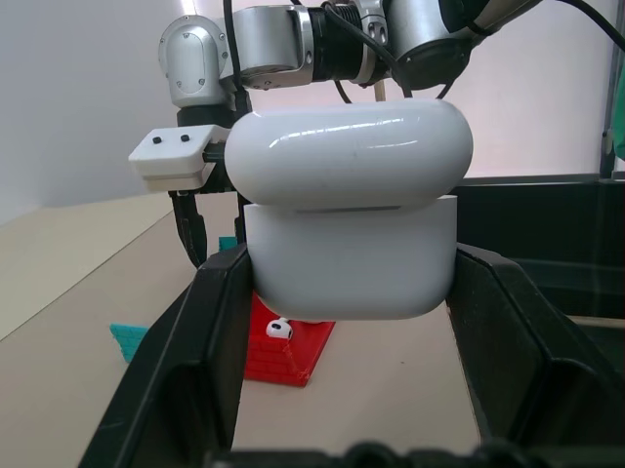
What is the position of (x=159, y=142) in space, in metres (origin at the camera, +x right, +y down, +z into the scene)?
(-0.096, -0.060, 0.244)

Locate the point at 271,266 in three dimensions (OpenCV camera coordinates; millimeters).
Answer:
(-9, 7, 90)

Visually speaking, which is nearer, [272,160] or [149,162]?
[272,160]

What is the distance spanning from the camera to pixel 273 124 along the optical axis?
74 millimetres

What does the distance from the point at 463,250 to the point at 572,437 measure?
0.133 feet

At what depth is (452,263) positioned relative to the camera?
0.088 m

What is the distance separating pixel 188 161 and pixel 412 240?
0.594 feet

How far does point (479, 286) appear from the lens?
0.079m

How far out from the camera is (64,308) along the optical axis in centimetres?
34.3

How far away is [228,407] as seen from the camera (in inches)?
2.71

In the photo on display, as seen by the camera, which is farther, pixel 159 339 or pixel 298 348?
pixel 298 348

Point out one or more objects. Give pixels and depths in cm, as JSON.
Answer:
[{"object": "case", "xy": [352, 214], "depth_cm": 8.5}]

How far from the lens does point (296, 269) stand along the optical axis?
8.9cm

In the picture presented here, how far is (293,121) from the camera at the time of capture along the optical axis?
74mm

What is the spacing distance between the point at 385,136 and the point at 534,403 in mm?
51

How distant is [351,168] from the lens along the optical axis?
0.237ft

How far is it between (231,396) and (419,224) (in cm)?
5.2
